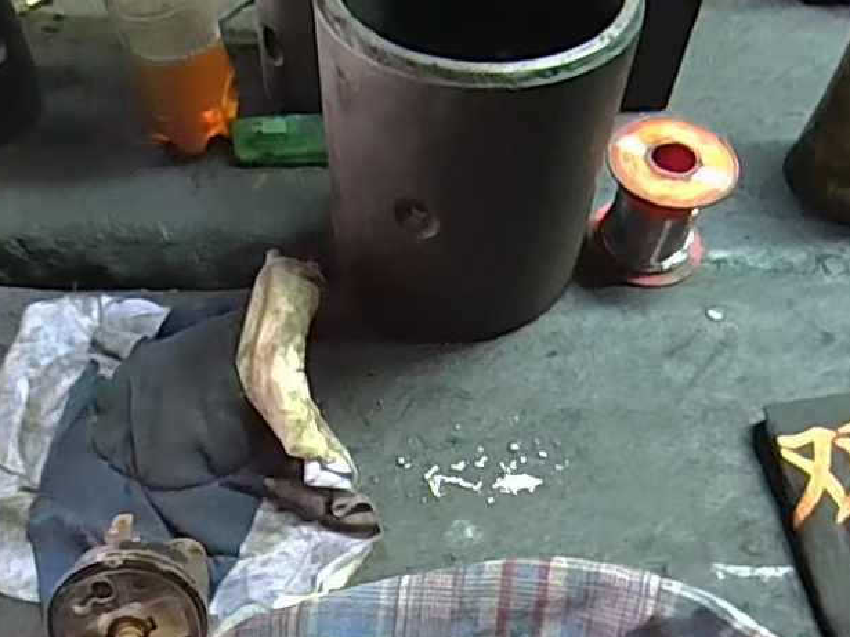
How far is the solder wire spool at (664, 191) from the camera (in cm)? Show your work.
Endpoints: (695, 124), (616, 276)
Real span ≈ 7.7 cm
Span in the image = √((695 - 616)² + (276 - 124)²) = 171 px
Focal length ≈ 800 px
Depth = focal length × real span / span in the image = 800 × 7.7 / 171 = 36.0 cm
